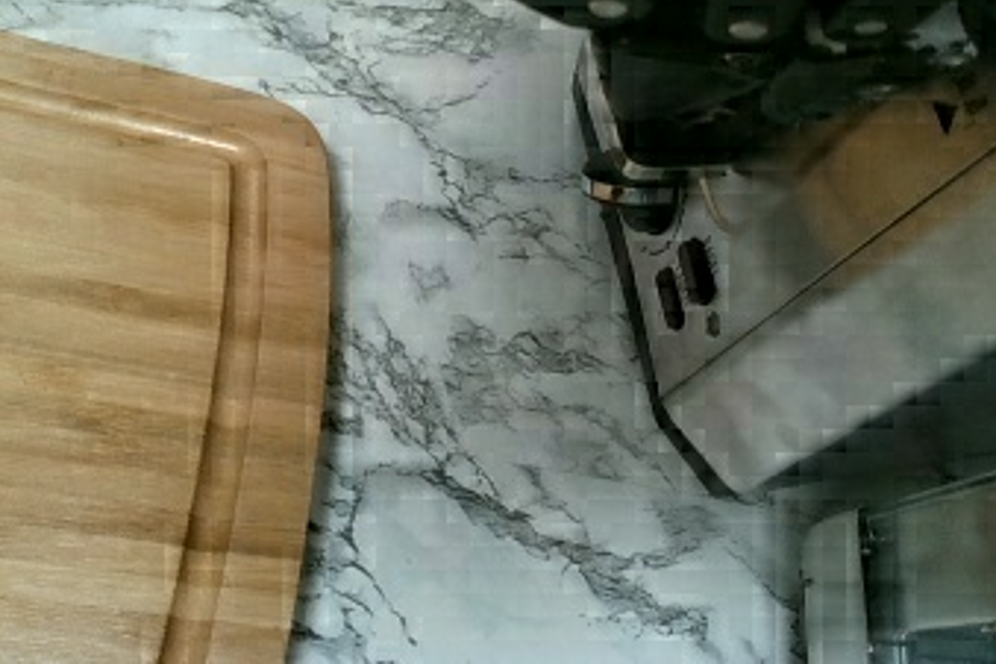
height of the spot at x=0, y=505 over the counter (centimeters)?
The spot at x=0, y=505 is 1.9 centimetres above the counter.

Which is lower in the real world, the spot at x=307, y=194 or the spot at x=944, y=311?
The one that's lower is the spot at x=307, y=194.

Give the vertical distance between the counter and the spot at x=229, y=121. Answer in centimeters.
Measured up from the counter, the spot at x=229, y=121 is at 2.0 centimetres.

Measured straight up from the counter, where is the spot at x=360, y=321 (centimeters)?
Measured up from the counter, the spot at x=360, y=321 is at 0.0 centimetres.

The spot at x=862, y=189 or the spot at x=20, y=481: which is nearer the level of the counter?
Of the spot at x=862, y=189 and the spot at x=20, y=481, the spot at x=20, y=481 is lower.

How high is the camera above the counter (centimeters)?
The camera is 24.0 centimetres above the counter.

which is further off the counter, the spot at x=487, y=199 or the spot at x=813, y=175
Of the spot at x=487, y=199 and the spot at x=813, y=175, the spot at x=813, y=175 is higher.

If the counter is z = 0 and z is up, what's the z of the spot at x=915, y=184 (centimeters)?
Relative to the counter, the height of the spot at x=915, y=184 is 13.2 centimetres.

